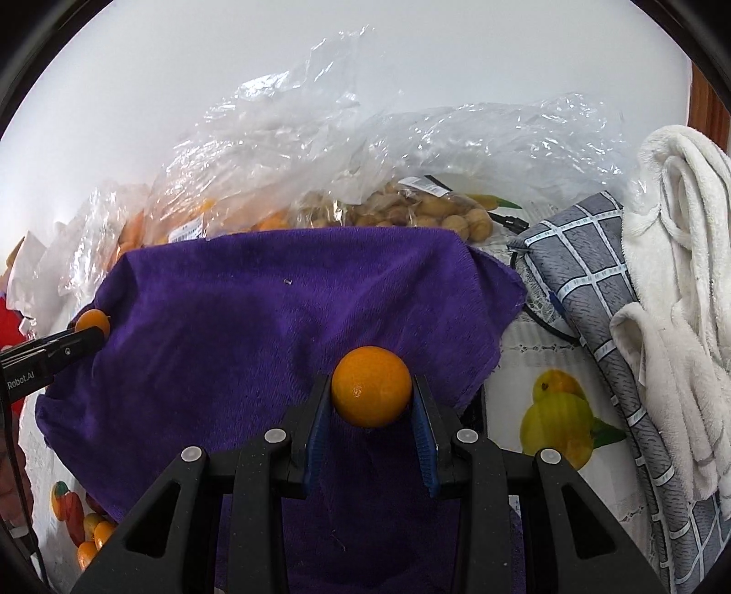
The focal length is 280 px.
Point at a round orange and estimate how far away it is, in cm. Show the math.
Location: (371, 382)
Endpoints: (331, 387), (411, 387)
Size in the image = 411 - 331 = 80 px
Real size ≈ 3.2 cm
Depth = focal length * real size / size in the image = 280 * 3.2 / 80 = 11.2 cm
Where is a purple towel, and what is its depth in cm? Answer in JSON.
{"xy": [224, 331], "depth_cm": 17.5}
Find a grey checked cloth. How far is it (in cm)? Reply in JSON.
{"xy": [572, 252], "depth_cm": 14.7}
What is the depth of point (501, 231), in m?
0.211
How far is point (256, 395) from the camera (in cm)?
14.4
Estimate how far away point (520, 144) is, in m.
0.132
